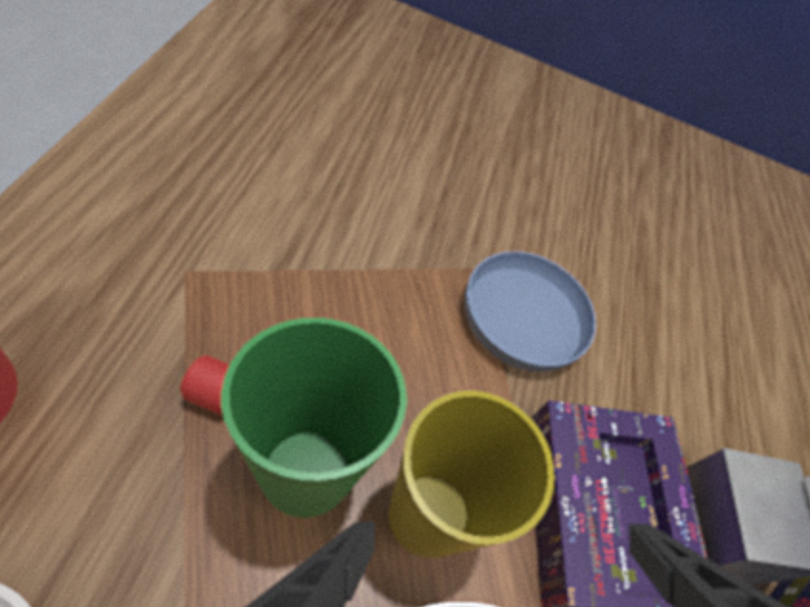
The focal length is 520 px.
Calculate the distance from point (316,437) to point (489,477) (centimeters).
11.2
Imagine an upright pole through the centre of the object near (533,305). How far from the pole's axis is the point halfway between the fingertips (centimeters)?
23.8
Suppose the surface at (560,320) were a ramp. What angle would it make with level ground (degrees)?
0
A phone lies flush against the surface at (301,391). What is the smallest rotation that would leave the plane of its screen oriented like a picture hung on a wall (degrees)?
6
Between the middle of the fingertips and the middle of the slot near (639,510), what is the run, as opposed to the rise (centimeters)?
16.2
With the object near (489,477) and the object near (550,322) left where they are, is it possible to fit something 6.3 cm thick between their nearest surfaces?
yes
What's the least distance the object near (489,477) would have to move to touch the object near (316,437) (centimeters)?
0.6
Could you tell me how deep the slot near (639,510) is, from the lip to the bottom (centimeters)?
1.4
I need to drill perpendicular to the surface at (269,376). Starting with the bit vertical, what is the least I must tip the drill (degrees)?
84
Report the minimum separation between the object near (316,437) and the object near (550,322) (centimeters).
12.5
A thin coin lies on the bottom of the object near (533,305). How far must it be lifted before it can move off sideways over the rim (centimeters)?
1.6
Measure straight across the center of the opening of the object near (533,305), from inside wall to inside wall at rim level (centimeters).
10.6
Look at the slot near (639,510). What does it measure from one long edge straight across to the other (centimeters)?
4.2
